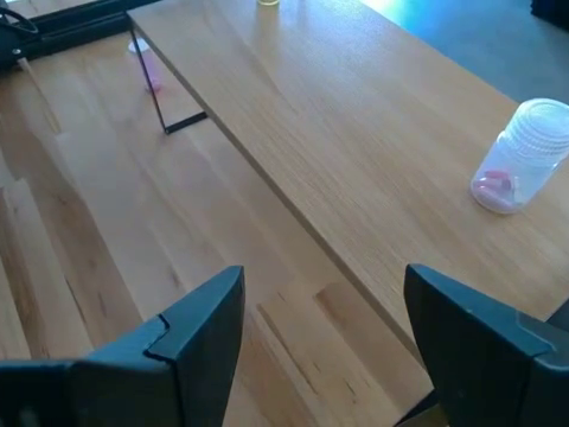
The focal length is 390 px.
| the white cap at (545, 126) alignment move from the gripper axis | right 11.5 centimeters, then up 3.0 centimeters |
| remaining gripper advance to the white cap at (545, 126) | 10.0 centimeters |
